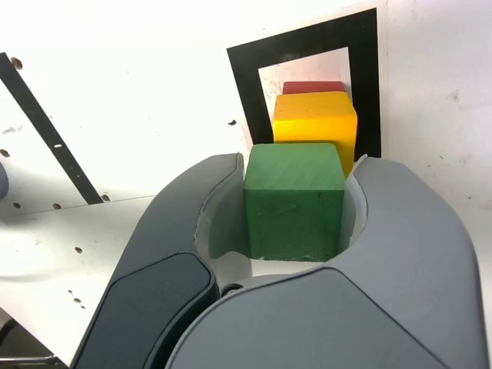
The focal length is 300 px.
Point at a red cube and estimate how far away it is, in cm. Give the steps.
Position in the image: (314, 86)
Edge pixels: (283, 88), (345, 86)
Apparent span = √((345 − 283)² + (88 − 86)²) = 62 px
Real span ≈ 4.3 cm
Depth = focal length × real span / apparent span = 300 × 4.3 / 62 = 20.8 cm
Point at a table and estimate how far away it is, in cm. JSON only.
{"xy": [137, 93], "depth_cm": 23.6}
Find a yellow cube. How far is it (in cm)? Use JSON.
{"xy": [316, 125], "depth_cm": 14.5}
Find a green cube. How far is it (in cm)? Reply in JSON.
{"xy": [292, 202], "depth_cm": 11.3}
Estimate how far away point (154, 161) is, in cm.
27.1
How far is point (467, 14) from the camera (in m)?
0.18
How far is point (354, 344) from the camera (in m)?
0.05
